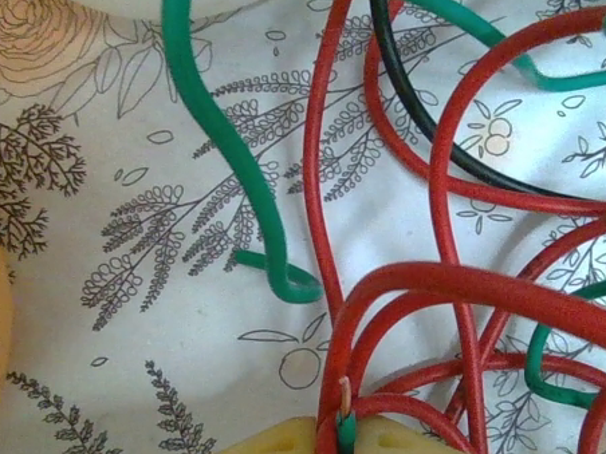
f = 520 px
Prompt: Tell me how far into the scene the spot at pixel column 216, row 197 sits, measured from the camera. [cm]
Response: 11.3 centimetres

Prompt: Where along the depth axis is the spot at pixel column 133, row 312, counting from the camera? [cm]
Response: 10.8 centimetres

Prompt: Report the depth value at the spot at pixel column 575, row 70. [cm]
Response: 11.5 centimetres

Prompt: From where this photo was taken, how far away is the spot at pixel column 327, row 170? [cm]
Response: 11.3 centimetres

Prompt: Say the depth of the spot at pixel column 459, row 323. [cm]
Response: 9.6 centimetres

Prompt: Let me know the depth of the spot at pixel column 67, row 188. [cm]
Response: 11.5 centimetres

